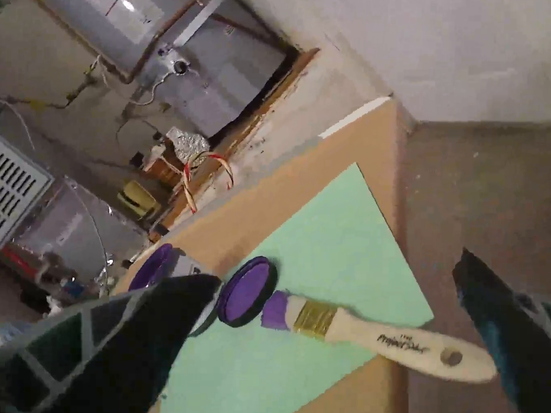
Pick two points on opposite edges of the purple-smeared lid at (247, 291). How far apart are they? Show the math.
Actual span ~ 7.3 cm
Endpoints: (222, 321), (272, 263)
Span in pixels = sqrt((272 - 222)**2 + (321 - 263)**2) = 77 px
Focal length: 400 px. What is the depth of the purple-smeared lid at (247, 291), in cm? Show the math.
Depth = focal length * actual span / span in pixels = 400 * 7.3 / 77 = 37.9 cm
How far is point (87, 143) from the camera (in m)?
2.05
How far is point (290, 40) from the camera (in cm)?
199.4
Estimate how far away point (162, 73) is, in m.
1.69
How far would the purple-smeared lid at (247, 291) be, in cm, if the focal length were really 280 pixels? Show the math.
Depth = focal length * actual span / span in pixels = 280 * 7.3 / 77 = 26.5 cm
